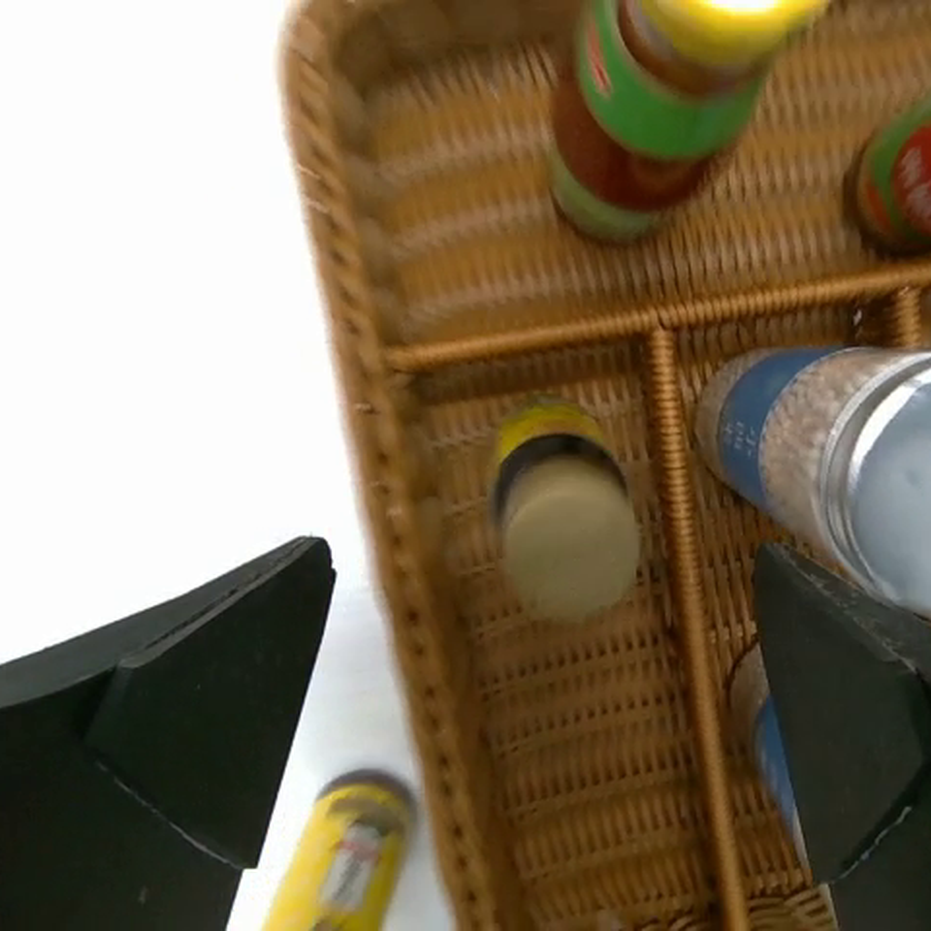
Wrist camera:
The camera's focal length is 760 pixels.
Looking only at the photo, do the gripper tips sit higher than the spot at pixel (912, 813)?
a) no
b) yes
b)
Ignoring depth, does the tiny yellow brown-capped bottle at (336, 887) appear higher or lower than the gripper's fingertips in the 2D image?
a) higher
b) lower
b)
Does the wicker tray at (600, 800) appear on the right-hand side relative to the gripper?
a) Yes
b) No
a)
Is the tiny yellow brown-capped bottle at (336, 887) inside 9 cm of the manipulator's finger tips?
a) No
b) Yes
a)
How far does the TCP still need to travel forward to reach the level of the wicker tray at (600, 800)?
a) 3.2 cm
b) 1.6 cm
b)
